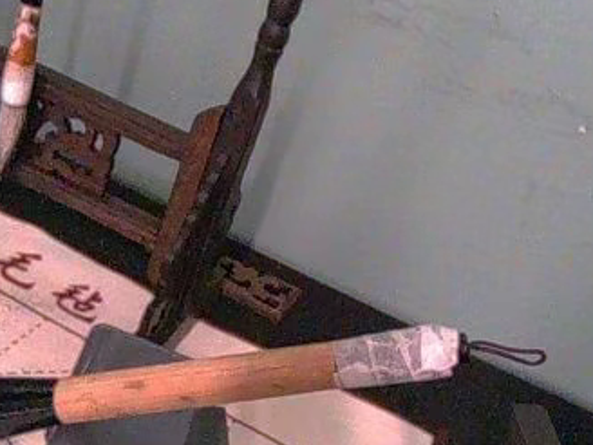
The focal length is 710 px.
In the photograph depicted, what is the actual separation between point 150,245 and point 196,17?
0.533 feet

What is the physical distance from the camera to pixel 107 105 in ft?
1.049

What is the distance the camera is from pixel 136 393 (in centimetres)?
20.3

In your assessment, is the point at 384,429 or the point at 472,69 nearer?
the point at 384,429

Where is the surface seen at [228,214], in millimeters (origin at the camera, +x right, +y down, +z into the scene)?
(-32, -4, 341)

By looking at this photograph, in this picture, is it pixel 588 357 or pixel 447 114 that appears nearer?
pixel 447 114

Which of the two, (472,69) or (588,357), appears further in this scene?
(588,357)

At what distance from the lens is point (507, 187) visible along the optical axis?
402 mm

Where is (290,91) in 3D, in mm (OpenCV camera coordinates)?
(-3, -78, 424)

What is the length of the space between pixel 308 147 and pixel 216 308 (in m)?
0.112

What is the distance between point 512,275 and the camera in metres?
0.420

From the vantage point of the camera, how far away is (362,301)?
1.509 ft

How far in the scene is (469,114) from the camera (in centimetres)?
39.3

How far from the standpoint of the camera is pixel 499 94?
0.384 metres

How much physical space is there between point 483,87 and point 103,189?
0.207 metres

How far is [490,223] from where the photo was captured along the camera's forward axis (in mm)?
413

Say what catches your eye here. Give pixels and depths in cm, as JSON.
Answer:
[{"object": "brush", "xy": [181, 386], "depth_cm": 20.0}]

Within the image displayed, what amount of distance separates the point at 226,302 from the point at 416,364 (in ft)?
0.751
